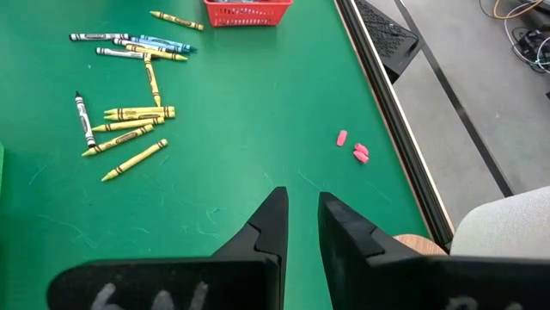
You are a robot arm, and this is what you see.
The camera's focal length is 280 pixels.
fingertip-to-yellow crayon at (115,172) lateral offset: Left: 8.7 in.
